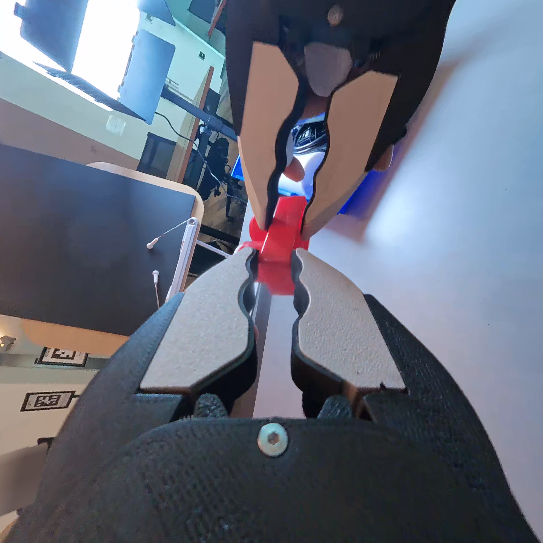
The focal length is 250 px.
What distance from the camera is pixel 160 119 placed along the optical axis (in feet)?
15.024

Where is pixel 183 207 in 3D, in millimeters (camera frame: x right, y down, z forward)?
(-175, -127, 495)

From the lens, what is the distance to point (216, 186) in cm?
234.9

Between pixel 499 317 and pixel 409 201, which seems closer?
pixel 499 317

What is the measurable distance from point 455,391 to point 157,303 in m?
0.474

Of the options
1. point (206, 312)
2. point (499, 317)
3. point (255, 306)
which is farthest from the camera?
point (255, 306)

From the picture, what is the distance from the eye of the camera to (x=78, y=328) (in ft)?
1.429

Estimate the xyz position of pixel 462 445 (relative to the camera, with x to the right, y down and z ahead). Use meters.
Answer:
(0.040, 0.037, 0.053)

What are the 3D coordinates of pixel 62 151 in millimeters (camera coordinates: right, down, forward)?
(-3395, -1938, 4073)

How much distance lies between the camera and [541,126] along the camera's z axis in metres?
0.212

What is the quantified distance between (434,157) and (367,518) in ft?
1.132

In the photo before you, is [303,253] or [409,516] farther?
[303,253]

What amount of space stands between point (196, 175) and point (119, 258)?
1639mm

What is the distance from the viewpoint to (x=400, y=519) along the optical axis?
4.1 cm

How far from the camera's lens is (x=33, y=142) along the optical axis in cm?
398.4

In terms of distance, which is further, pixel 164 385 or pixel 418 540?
pixel 164 385

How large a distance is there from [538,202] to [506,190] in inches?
1.06

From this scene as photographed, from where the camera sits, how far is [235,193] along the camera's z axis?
2660 mm

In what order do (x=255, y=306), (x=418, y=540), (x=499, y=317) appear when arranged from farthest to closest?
1. (x=255, y=306)
2. (x=499, y=317)
3. (x=418, y=540)

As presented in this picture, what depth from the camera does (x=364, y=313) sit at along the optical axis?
3.37 inches

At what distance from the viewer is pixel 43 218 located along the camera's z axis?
17.57 inches

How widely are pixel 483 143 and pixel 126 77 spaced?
68.5 centimetres

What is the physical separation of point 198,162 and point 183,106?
1.378 meters
